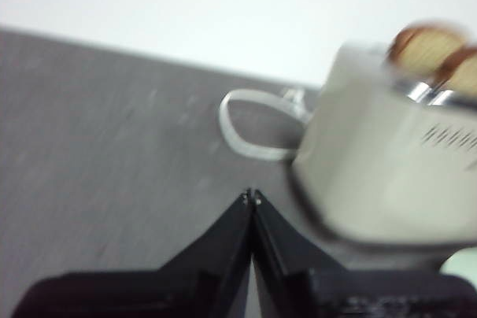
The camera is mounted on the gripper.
Would you say the bread at [419, 49] is less than 27 centimetres from the gripper's fingertips? (yes/no)
no
